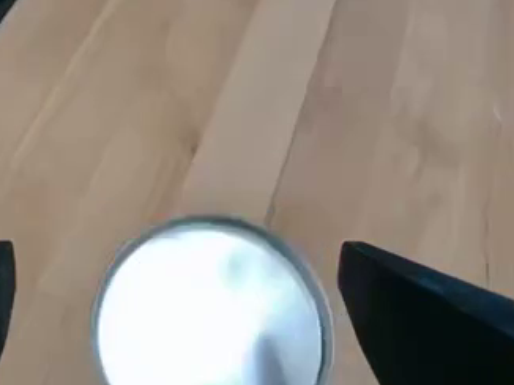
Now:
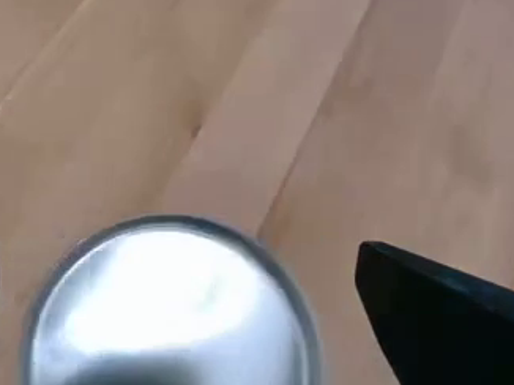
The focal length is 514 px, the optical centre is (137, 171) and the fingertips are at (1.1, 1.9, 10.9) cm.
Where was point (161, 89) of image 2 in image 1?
[158, 118]
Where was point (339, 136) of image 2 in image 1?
[320, 136]
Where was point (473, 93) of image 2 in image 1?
[429, 89]
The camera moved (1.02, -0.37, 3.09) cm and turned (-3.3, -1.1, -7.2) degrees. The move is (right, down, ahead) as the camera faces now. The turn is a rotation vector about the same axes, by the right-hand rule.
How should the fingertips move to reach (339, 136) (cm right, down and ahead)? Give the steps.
Same point in image 1: (320, 136)
Lens distortion: small
Without the rotation = (320, 136) rotated by (3.3, 1.1, 7.2) degrees = (337, 130)
Shift in y = 130 − 136 = -6 px, too small to triangulate
Depth ≈ 24.6 cm
Right of the camera = (x − centre x) × depth ÷ focal length = (339 − 137) × 24.6 ÷ 514 = 9.7 cm
Down from the camera = (y − centre y) × depth ÷ focal length = (136 − 171) × 24.6 ÷ 514 = -1.7 cm
Offset = (right, down, depth) − fingertips = (9.7, -1.7, 24.6) − (1.1, 1.9, 10.9) = (8.6, -3.6, 13.7) cm
If I closed now, would that point be between the fingertips? no
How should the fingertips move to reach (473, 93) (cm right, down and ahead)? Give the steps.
Same point in image 1: (429, 89)
Lens distortion: small
Without the rotation = (429, 89) rotated by (3.3, 1.1, 7.2) degrees = (455, 96)
Shift in x = 455 − 473 = -18 px
Pixels from centre = 455 − 137 = 318 px
Depth = (focal length × move right − pixels from centre × move ahead) ÷ shift = (514 × 1.02 − 318 × 3.09) ÷ (-18) = (524.28 − 982.62) ÷ (-18) = -458.34 ÷ (-18) = 25.5 cm
Right of the camera ≈ 16.9 cm
Down from the camera ≈ -3.9 cm
Offset = (right, down, depth) − fingertips = (16.9, -3.9, 25.5) − (1.1, 1.9, 10.9) = (15.8, -5.8, 14.6) cm
If I closed now, would that point be between the fingertips? no
